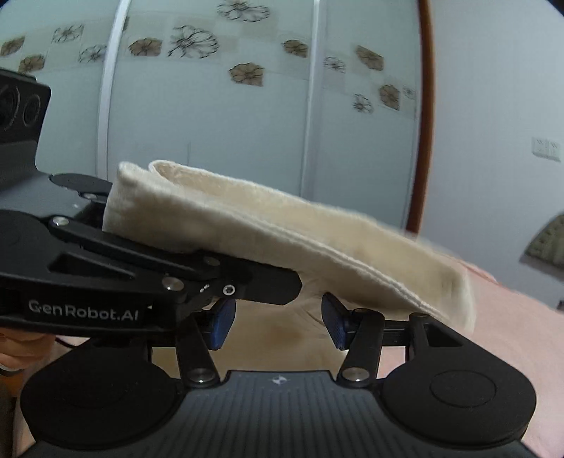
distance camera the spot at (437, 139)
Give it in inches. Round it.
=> 53 in
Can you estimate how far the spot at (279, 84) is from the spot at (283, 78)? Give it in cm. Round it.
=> 3 cm
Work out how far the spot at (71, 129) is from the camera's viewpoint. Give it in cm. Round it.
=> 64 cm
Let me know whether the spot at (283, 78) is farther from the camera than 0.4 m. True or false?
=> True
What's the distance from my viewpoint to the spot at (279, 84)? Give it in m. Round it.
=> 0.92 m
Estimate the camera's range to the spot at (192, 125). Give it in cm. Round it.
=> 81 cm
